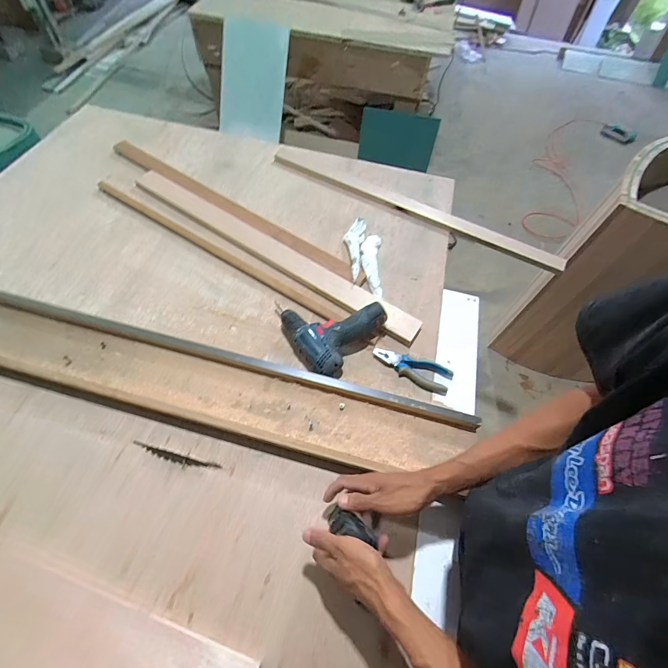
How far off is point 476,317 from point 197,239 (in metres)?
0.690

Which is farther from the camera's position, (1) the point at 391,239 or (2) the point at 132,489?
(1) the point at 391,239

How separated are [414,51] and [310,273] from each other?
1250 mm

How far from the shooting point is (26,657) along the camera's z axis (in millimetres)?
441

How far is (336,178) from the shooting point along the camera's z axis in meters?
0.969

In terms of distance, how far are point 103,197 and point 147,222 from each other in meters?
0.161

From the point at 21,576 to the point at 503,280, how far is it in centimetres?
201.3

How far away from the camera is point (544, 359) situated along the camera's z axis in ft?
4.983

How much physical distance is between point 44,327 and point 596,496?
886mm

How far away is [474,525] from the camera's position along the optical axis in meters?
0.381

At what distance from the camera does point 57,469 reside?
56.1cm

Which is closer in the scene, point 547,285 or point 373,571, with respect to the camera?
point 373,571

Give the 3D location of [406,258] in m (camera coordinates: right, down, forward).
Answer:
(0.178, -0.185, 0.851)

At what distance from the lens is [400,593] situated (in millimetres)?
383

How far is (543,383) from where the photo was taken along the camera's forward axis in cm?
152.0

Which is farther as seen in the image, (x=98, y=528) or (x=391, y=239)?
(x=391, y=239)

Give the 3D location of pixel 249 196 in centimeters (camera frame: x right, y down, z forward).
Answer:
(-23.1, -37.5, 94.5)

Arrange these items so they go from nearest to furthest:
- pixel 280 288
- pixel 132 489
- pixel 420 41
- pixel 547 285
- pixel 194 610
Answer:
pixel 194 610
pixel 132 489
pixel 280 288
pixel 547 285
pixel 420 41

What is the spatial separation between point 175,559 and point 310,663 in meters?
0.237

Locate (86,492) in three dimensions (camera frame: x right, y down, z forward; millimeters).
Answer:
(-390, 250, 548)

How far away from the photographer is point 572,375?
5.034 feet

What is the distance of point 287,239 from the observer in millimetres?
845

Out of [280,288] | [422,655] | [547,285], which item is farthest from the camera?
[547,285]
